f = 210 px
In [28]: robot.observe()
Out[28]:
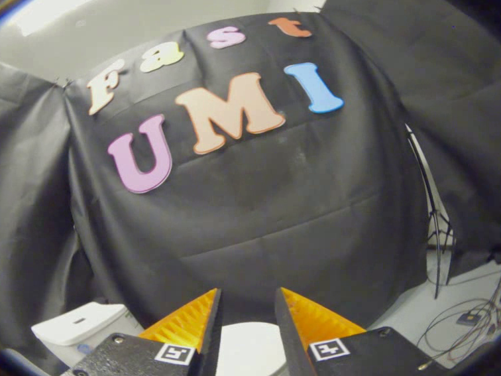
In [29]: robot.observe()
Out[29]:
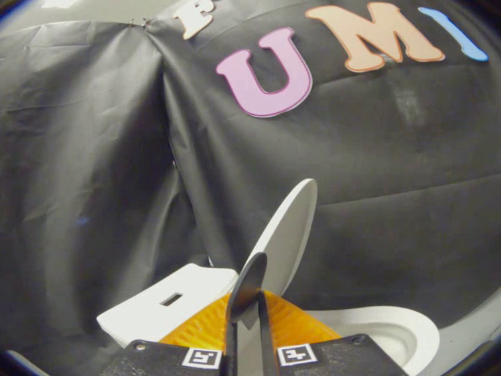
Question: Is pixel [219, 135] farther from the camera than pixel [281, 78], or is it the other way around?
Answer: Pixel [219, 135] is the more distant one.

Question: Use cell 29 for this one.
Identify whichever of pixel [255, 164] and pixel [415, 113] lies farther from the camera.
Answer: The more distant is pixel [255, 164].

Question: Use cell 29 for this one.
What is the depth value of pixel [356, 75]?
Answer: Roughly 412 millimetres from the viewpoint.

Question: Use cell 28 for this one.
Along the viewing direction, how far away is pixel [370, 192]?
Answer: Depth: 633 millimetres.

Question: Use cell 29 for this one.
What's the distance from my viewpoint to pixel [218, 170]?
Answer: It's roughly 611 millimetres from the lens.

